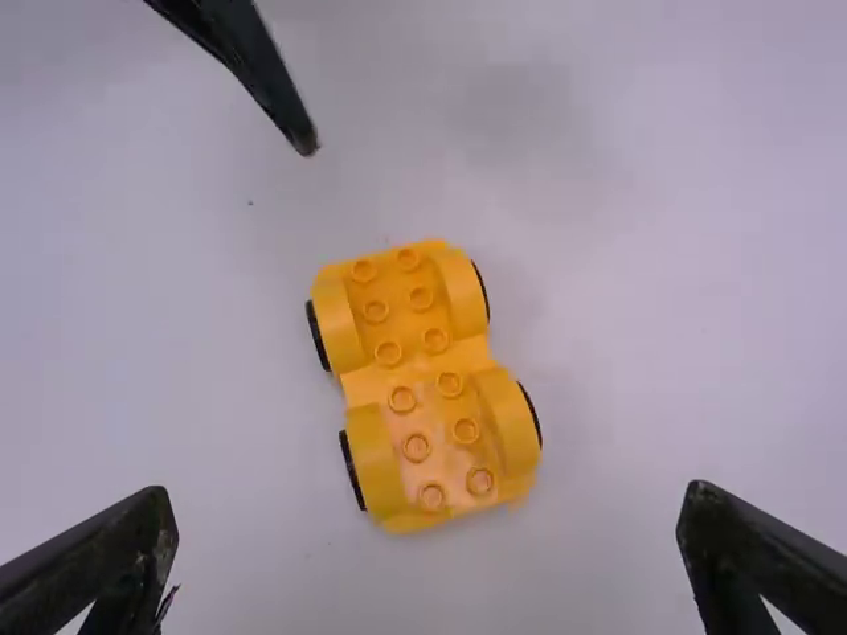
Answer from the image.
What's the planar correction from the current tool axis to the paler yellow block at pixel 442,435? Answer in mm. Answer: 5 mm right, 32 mm down
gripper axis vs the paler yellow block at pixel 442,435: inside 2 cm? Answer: No
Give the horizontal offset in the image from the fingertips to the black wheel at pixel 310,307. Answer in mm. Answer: 41 mm left
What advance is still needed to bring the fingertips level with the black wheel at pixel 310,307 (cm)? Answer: About 9.4 cm
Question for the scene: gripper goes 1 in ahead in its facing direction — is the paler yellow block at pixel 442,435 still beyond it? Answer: Yes
